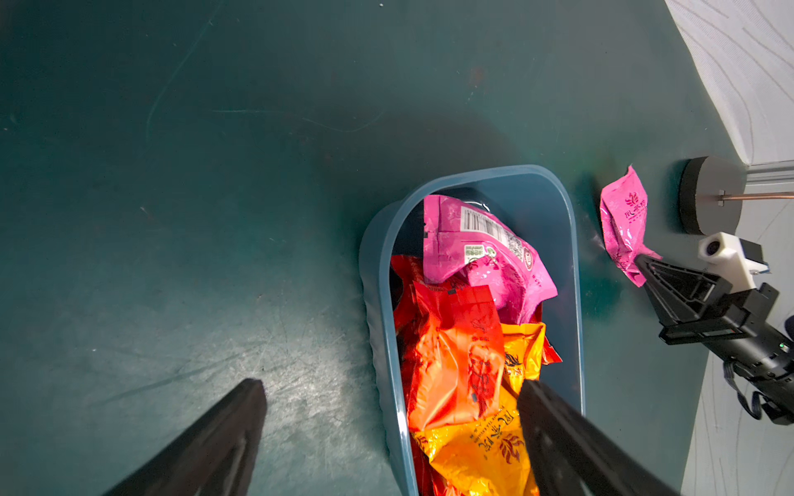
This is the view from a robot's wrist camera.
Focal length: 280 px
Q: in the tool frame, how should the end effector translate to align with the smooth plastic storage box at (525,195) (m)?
0.100 meters to the right, 0.022 meters up
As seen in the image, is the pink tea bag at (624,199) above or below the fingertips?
above
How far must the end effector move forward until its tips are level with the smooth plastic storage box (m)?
approx. 0.141 meters
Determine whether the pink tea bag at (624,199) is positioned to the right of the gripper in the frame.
yes
